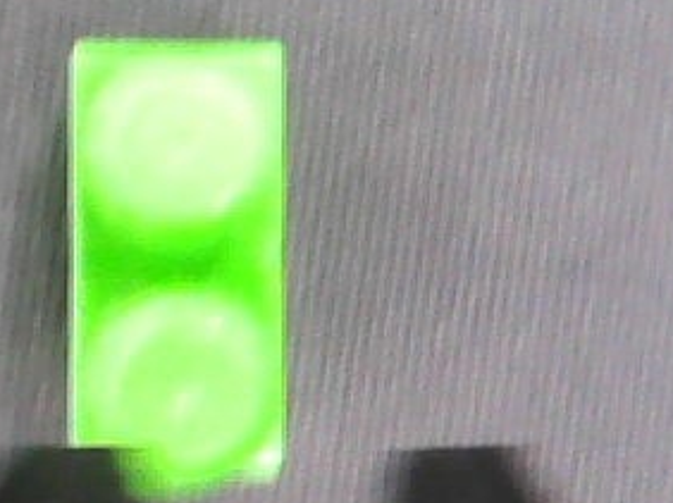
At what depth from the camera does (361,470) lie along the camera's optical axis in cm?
21.8

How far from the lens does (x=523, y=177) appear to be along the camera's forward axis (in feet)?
0.722

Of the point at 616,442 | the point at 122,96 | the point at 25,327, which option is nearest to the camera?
the point at 122,96

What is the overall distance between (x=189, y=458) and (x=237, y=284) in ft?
0.082

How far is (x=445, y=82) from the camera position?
0.216 metres

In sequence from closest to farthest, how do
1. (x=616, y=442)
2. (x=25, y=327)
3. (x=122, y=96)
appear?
1. (x=122, y=96)
2. (x=25, y=327)
3. (x=616, y=442)

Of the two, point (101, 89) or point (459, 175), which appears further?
point (459, 175)

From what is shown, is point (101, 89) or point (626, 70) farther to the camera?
point (626, 70)

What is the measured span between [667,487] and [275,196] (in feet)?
0.346

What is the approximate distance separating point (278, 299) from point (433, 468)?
71 millimetres

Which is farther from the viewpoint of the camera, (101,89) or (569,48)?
(569,48)

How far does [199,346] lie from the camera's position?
163mm

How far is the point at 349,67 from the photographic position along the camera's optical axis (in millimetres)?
213

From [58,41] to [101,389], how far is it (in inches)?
2.82

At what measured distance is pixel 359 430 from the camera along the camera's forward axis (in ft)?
0.715

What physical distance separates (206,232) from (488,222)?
2.83 inches

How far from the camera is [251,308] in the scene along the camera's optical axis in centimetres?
16.6

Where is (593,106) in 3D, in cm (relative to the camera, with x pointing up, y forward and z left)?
(2.7, 22.2, -4.7)

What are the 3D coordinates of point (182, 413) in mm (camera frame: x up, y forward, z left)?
(-22, 163, 21)

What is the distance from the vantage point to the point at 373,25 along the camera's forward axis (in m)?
0.213

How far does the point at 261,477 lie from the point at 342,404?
0.78 inches

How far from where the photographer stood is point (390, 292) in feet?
0.713

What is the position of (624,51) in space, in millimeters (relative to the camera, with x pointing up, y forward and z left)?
(37, 222, -53)
